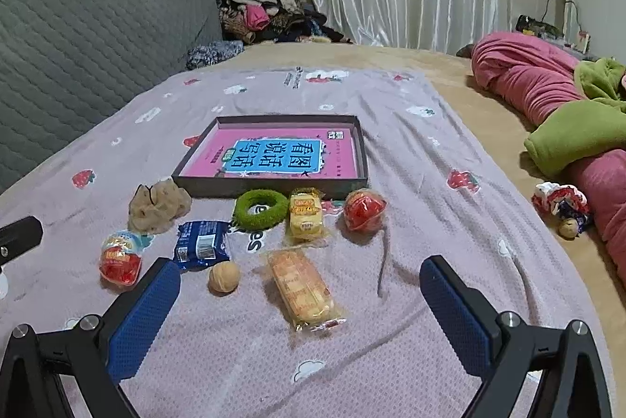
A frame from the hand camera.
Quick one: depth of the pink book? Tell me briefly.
The pink book sits about 0.515 meters away.

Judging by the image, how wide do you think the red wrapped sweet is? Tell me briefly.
Just about 0.049 meters.

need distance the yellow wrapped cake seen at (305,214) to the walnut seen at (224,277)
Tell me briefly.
It comes to 0.123 meters.

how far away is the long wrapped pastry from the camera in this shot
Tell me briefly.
Around 0.245 meters.

